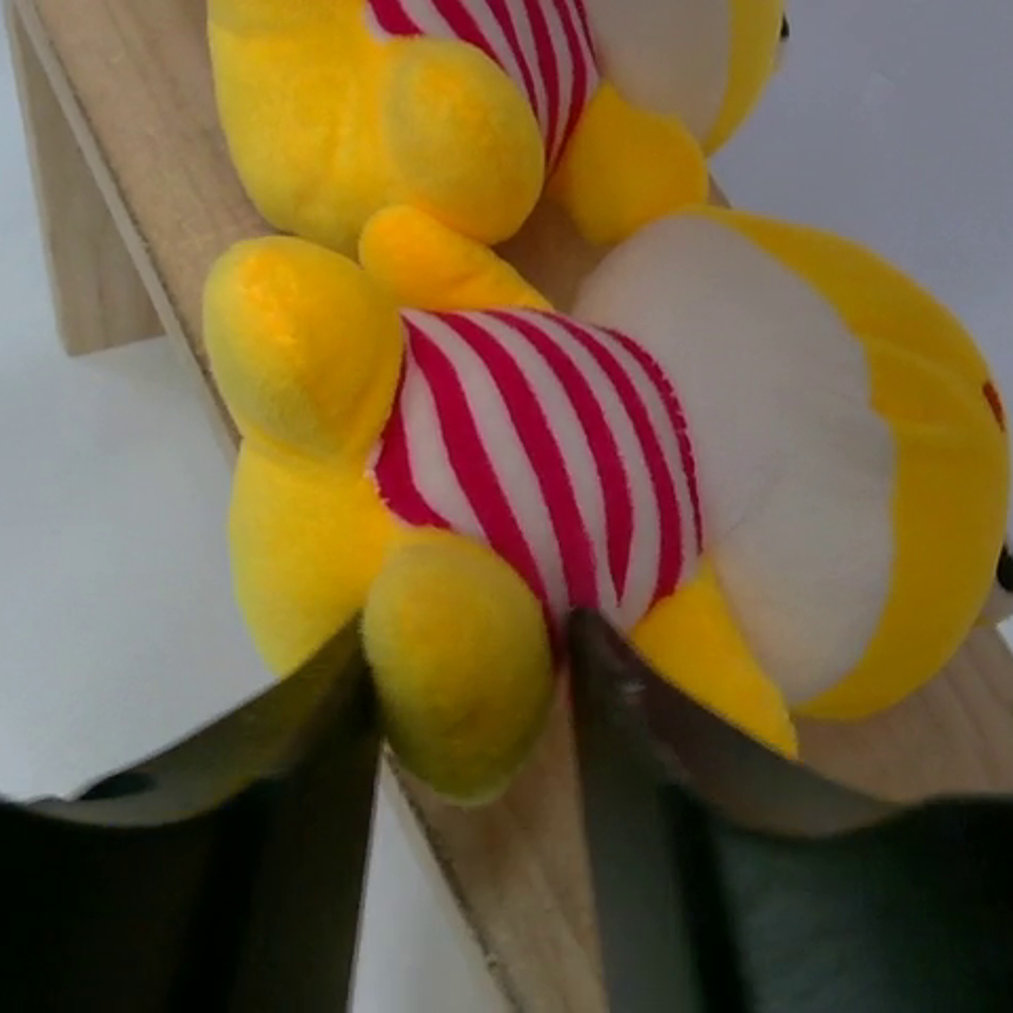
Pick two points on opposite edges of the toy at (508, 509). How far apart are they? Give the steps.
True size ≈ 15.1 cm
Endpoints: (231, 527), (1008, 477)
Size in pixels = √((1008 − 231)² + (527 − 477)²) = 779 px
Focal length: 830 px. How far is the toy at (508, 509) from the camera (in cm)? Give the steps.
Distance from the camera = focal length × true size ÷ size in pixels = 830 × 15.1 ÷ 779 = 16.1 cm
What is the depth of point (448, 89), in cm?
16.1
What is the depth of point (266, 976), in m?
0.071
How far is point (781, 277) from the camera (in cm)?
16.4
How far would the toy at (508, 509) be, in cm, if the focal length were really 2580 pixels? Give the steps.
Distance from the camera = focal length × true size ÷ size in pixels = 2580 × 15.1 ÷ 779 = 50.0 cm
